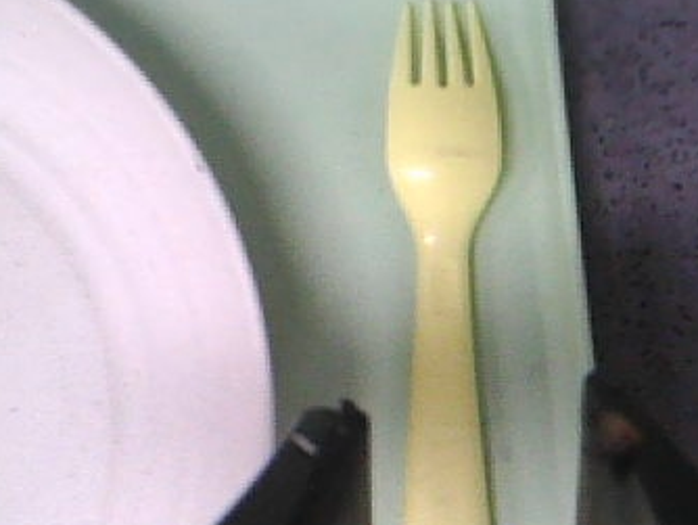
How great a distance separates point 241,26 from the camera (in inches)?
9.50

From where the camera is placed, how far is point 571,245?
0.739ft

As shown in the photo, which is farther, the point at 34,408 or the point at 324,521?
the point at 34,408

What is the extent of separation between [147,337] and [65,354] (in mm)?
18

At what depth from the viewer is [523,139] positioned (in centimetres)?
23.3

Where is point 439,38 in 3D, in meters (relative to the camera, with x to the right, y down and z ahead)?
(0.021, -0.053, 0.238)

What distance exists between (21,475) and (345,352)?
0.07 metres

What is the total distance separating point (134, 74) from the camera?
8.22 inches

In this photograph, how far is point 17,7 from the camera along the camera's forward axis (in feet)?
0.72

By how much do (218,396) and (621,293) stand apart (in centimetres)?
9.2

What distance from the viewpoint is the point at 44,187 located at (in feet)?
0.78

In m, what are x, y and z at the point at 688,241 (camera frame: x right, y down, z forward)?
(0.078, -0.005, 0.231)

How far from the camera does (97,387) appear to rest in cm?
23.4

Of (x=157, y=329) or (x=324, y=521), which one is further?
(x=157, y=329)

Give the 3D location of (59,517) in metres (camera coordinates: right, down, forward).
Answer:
(-0.061, 0.054, 0.232)

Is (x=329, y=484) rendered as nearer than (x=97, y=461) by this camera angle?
Yes

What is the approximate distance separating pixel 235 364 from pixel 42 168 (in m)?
0.07

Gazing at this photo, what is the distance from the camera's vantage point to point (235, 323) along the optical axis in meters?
0.21

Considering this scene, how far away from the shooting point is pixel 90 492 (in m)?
0.23

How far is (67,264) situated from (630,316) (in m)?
0.13

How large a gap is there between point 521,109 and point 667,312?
0.06 metres
